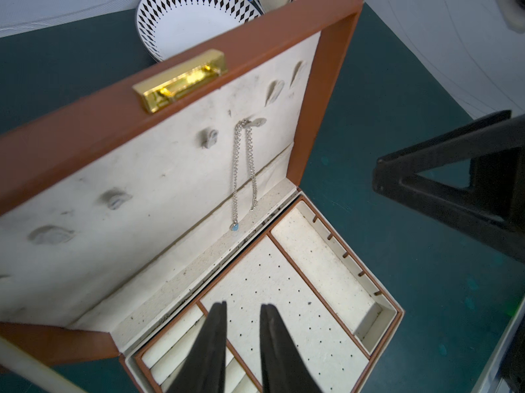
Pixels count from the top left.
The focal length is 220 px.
I need to know whether the patterned plate seen at (175,23) is less than 700 mm from the hand's fingertips. Return a boolean.
Answer:
True
